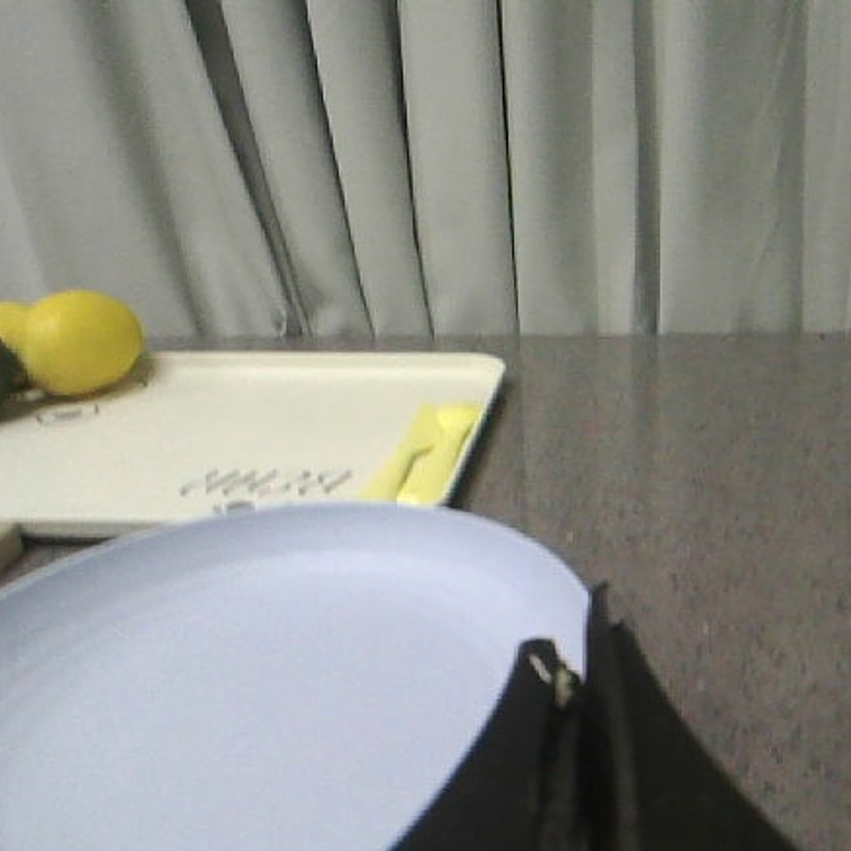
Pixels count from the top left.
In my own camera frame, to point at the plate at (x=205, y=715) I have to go down.
